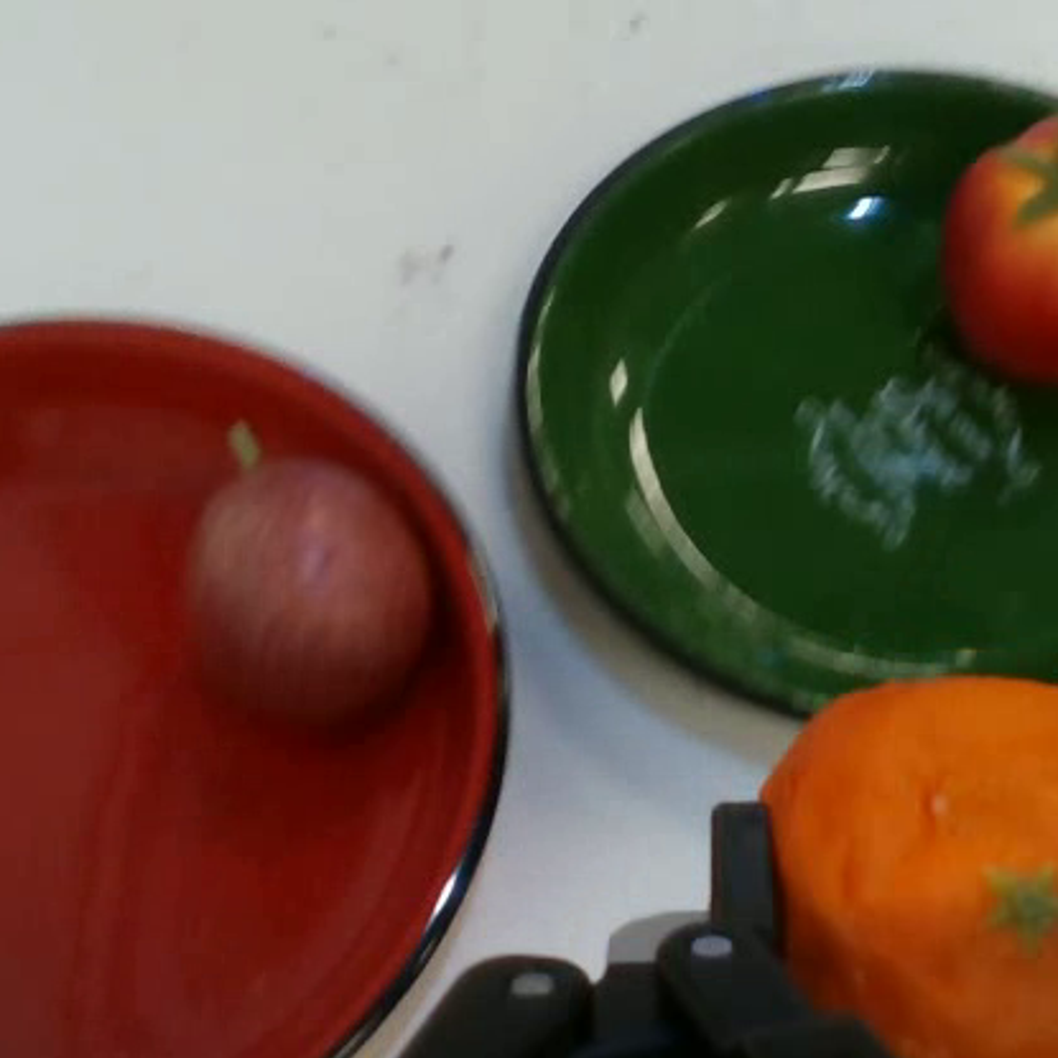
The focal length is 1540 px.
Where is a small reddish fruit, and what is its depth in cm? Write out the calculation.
Pixel: (309, 579)
Opposite edges: (311, 460), (311, 725)
Size in the image = 725 - 460 = 265 px
Actual size ≈ 6.7 cm
Distance = focal length · actual size / size in the image = 1540 · 6.7 / 265 = 38.9 cm
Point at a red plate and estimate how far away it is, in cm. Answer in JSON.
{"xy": [156, 903], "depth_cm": 39.0}
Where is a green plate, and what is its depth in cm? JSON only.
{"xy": [819, 503], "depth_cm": 44.1}
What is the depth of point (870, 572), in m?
0.431
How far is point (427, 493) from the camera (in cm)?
40.6
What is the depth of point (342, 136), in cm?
50.4
